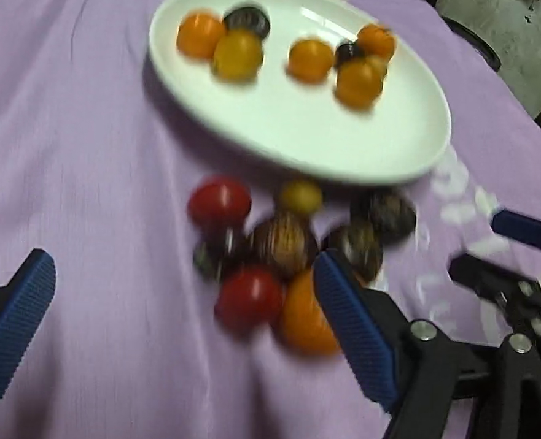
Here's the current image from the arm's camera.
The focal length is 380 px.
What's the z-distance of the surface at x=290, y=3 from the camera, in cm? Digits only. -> 34.4
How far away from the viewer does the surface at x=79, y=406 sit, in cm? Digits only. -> 13.8
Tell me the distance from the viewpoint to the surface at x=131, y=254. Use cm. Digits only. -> 18.3
